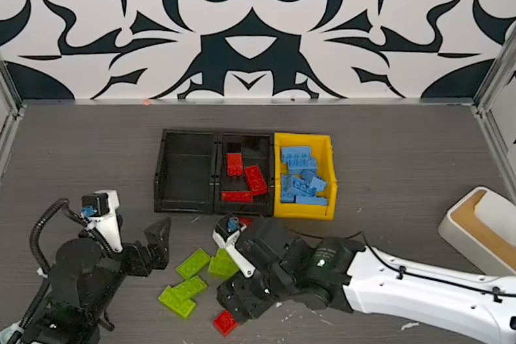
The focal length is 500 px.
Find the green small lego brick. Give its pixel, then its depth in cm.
(196, 261), 95.9 cm
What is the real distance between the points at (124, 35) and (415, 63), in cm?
69.7
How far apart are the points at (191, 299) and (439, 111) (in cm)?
79.6
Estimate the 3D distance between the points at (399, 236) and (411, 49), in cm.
46.1
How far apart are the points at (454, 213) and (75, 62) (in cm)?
90.2
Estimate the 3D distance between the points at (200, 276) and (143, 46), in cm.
54.8
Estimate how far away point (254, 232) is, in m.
0.627
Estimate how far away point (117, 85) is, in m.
1.246
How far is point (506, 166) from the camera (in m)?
1.189
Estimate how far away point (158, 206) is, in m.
1.008
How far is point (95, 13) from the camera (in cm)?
109.4
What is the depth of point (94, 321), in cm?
65.2
